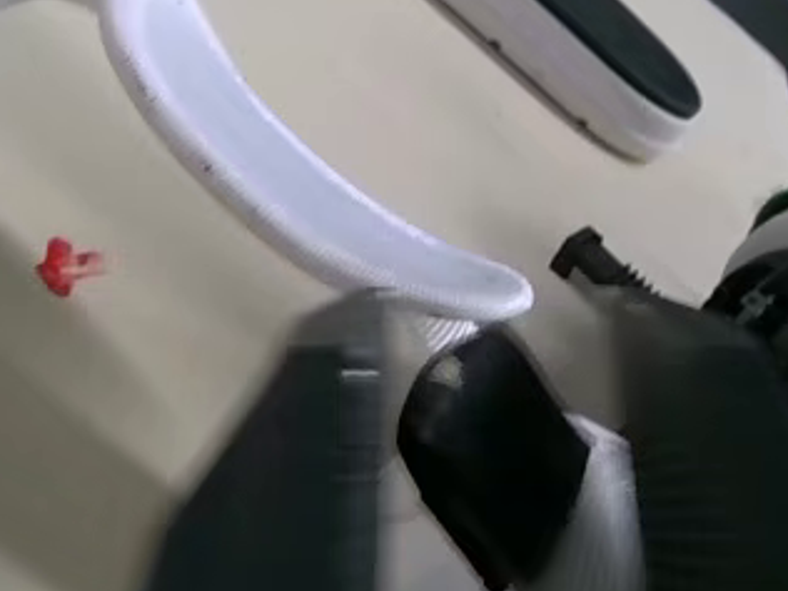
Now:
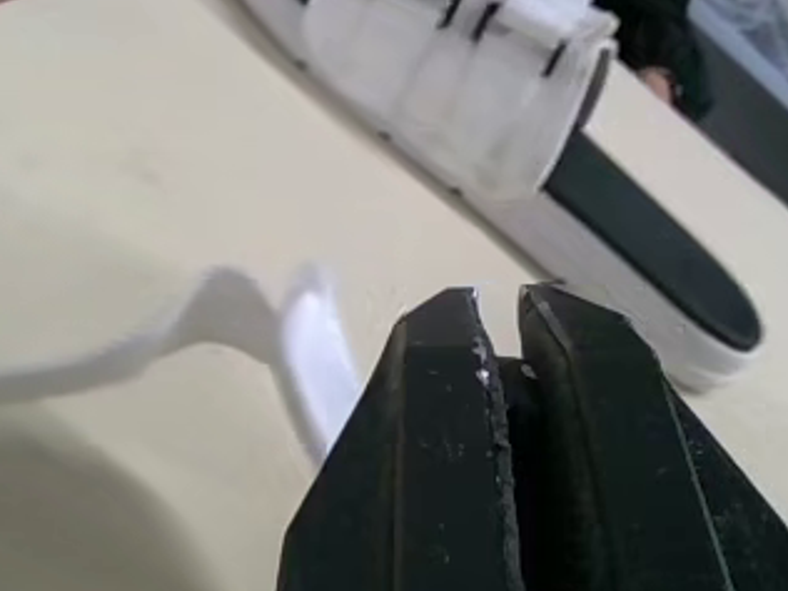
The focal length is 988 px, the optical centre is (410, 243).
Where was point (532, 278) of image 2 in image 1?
[468, 37]
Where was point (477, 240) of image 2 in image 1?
[416, 7]
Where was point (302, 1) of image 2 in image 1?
out of view
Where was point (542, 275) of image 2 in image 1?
[479, 38]
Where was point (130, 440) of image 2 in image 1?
[38, 103]
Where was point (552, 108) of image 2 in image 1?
out of view
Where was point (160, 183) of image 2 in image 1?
out of view
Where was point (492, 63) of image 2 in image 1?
out of view
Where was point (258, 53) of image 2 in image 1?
out of view
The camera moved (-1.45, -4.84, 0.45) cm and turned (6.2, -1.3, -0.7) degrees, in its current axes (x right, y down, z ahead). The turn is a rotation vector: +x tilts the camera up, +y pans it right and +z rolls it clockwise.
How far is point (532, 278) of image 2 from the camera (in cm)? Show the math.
Same point in image 1: (468, 37)
Lens distortion: small
With the camera's turn undone = (468, 37) rotated by (-6.2, 1.3, 0.7) degrees = (491, 147)
Disparity in y = 147 - 278 = -131 px
Pixels from centre = 147 - 243 = -96 px
Depth = (focal length * move down - pixels from centre * move ahead) / disparity = (988 * (-4.84) - (-96) * 0.45) / (-131) = (-4781.92 - (-43.2)) / (-131) = -4738.72 / (-131) = 36.2 cm
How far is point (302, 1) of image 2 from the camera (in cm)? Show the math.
Same point in image 1: out of view, so can't triangulate
Estimated depth ~ 36.2 cm
